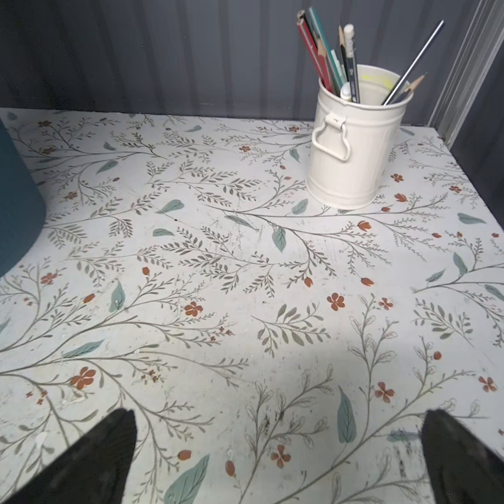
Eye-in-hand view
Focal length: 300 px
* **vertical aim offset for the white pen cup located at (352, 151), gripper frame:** Up by 0.044 meters.
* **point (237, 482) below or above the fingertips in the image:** Below.
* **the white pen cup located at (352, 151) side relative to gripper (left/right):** Right.
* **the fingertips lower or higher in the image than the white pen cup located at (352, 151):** Lower.
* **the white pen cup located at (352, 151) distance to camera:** 0.294 meters.
